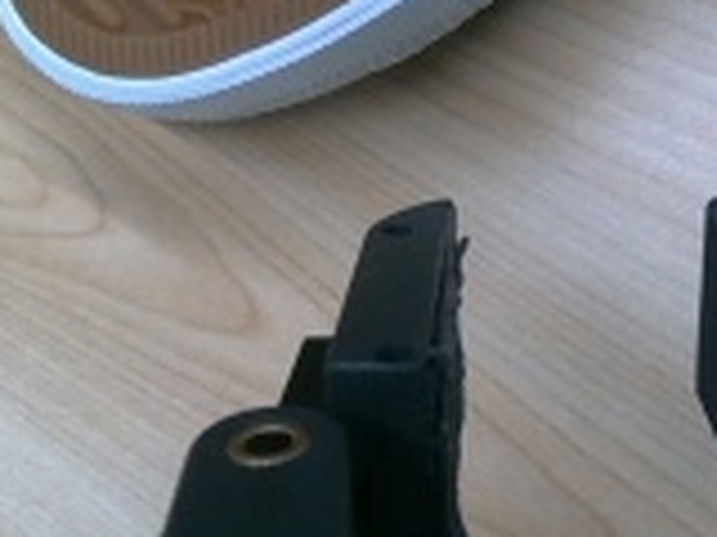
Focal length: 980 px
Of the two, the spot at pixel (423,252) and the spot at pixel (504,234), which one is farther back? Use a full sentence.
Seen from the camera, of the spot at pixel (423,252) and the spot at pixel (504,234) the further one is the spot at pixel (504,234).
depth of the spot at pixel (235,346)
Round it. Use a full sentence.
The depth of the spot at pixel (235,346) is 7 inches.
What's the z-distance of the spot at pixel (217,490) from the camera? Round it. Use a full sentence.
The camera sees the spot at pixel (217,490) at a depth of 3 inches.
